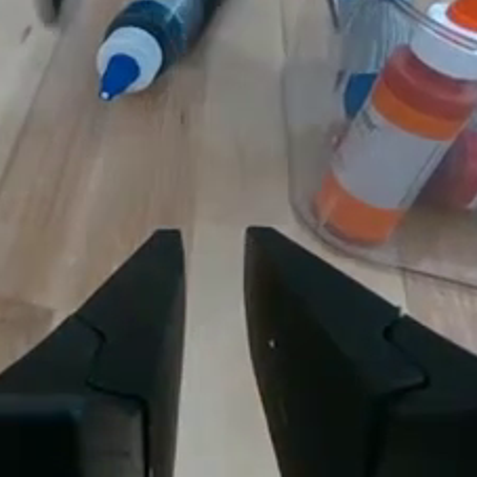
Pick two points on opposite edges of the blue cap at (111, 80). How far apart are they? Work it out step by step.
Real span ≈ 2.3 cm
Endpoints: (98, 94), (134, 58)
Span in the image = sqrt((134 - 98)^2 + (94 - 58)^2) = 51 px
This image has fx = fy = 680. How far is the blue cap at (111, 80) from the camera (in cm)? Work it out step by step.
Distance = focal length * real span / span in the image = 680 * 2.3 / 51 = 30.7 cm
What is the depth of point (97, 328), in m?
0.071
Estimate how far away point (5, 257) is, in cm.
23.9
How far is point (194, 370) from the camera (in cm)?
22.3
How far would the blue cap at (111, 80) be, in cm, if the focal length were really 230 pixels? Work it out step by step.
Distance = focal length * real span / span in the image = 230 * 2.3 / 51 = 10.4 cm
